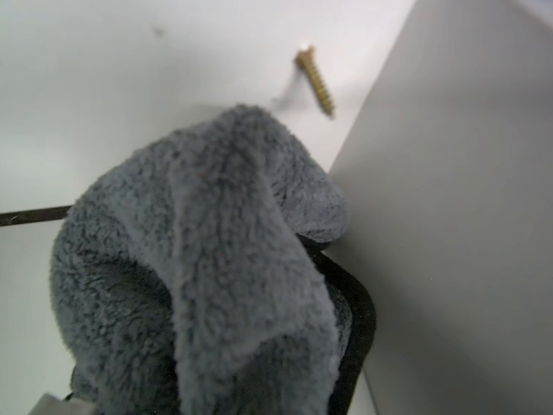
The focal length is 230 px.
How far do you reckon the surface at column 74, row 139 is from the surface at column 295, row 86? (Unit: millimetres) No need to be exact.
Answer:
Best guess: 70 mm.
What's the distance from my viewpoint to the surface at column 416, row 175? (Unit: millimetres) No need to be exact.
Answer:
The camera is 72 mm from the surface at column 416, row 175.
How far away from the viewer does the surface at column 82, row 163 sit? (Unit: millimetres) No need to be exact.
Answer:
Looks like 75 mm.
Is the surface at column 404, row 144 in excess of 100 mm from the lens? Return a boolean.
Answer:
False
